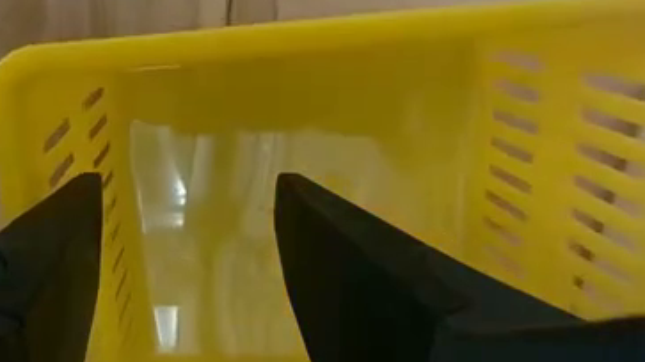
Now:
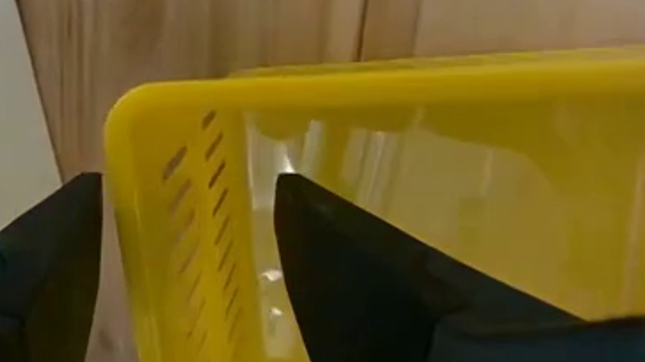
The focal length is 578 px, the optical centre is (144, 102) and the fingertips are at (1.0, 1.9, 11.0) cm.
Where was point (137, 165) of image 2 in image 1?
[16, 132]
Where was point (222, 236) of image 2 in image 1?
[107, 220]
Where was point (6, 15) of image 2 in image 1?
out of view
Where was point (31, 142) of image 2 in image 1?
out of view
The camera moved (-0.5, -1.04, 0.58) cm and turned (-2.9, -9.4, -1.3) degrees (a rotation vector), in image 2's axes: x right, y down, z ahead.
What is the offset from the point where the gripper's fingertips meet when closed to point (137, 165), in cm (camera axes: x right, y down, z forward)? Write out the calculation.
In image 1: (16, 132)
Lens distortion: small
Without the rotation = (16, 132) rotated by (2.9, 9.4, 1.3) degrees = (113, 101)
Shift in y = 101 - 165 = -64 px
Pixels from centre = 101 - 102 = -1 px
Depth = (focal length * move down - pixels from centre * move ahead) / shift = (578 * (-1.04) - (-1) * 0.58) / (-64) = (-601.12 - (-0.58)) / (-64) = -600.54 / (-64) = 9.4 cm
Right of the camera = (x - centre x) * depth / focal length = (137 - 144) * 9.4 / 578 = -0.1 cm
Down from the camera = (y - centre y) * depth / focal length = (165 - 102) * 9.4 / 578 = 1.0 cm
Offset = (right, down, depth) - fingertips = (-0.1, 1.0, 9.4) - (1.0, 1.9, 11.0) = (-1.1, -0.9, -1.6) cm
Between the fingers? maybe
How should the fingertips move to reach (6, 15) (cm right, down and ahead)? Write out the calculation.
In image 1: out of view, so can't triangulate
Depth ~ 14.2 cm
Right of the camera = (x - centre x) * depth / focal length = (6 - 144) * 14.2 / 578 = -3.4 cm
Down from the camera = (y - centre y) * depth / focal length = (15 - 102) * 14.2 / 578 = -2.1 cm
Offset = (right, down, depth) - fingertips = (-3.4, -2.1, 14.2) - (1.0, 1.9, 11.0) = (-4.4, -4.0, 3.2) cm
Between the fingers? no
